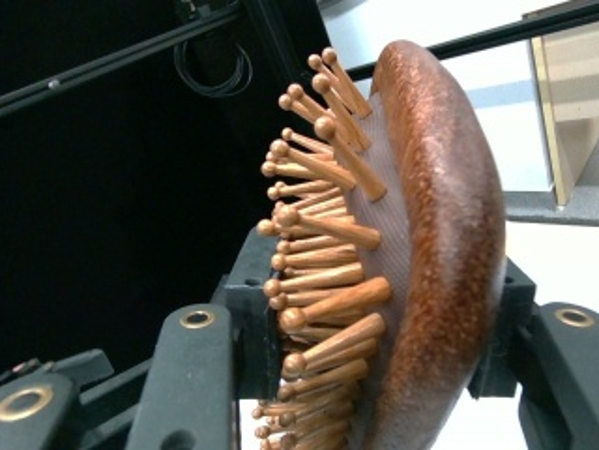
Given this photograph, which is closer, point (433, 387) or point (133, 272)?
point (433, 387)

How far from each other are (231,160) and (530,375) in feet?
4.874

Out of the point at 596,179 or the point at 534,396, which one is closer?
the point at 534,396

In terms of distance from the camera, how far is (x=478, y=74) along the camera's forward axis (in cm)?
128.6

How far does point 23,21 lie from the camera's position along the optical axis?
42.59 inches

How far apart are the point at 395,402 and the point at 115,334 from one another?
1.366 metres

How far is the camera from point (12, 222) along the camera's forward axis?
42.67 inches

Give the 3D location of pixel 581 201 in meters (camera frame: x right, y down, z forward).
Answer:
(0.982, -0.082, 1.351)

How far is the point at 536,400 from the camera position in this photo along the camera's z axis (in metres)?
0.074

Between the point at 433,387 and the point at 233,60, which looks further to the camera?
the point at 233,60

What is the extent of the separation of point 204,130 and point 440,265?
1.458 metres

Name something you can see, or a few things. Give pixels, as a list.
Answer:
- hairbrush (407, 254)

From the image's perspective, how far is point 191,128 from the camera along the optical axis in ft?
4.619

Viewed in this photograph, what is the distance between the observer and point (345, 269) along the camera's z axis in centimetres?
8.9

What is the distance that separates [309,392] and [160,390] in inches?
1.35

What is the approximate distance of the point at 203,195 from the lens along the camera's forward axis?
1.447m

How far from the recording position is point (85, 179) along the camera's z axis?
1.193 metres

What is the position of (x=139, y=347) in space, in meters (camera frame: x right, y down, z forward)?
(-0.507, 0.390, 1.318)
